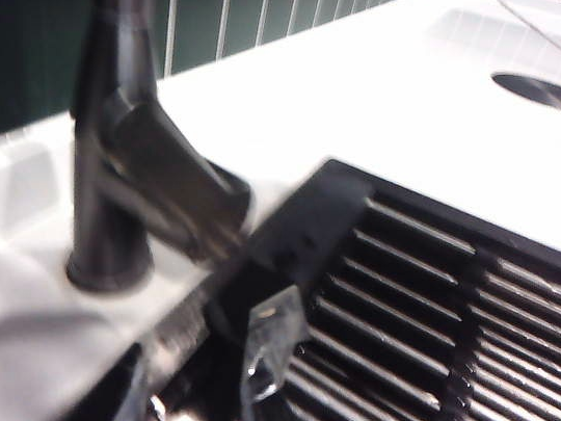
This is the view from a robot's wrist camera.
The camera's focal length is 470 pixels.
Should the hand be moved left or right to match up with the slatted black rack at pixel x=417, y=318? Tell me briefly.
It's right for the slatted black rack at pixel x=417, y=318.

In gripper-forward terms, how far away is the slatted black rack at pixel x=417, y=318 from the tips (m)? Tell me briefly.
The slatted black rack at pixel x=417, y=318: 0.213 m.

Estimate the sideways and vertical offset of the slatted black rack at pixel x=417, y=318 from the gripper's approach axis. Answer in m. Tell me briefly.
Move 0.149 m right and 0.206 m down.

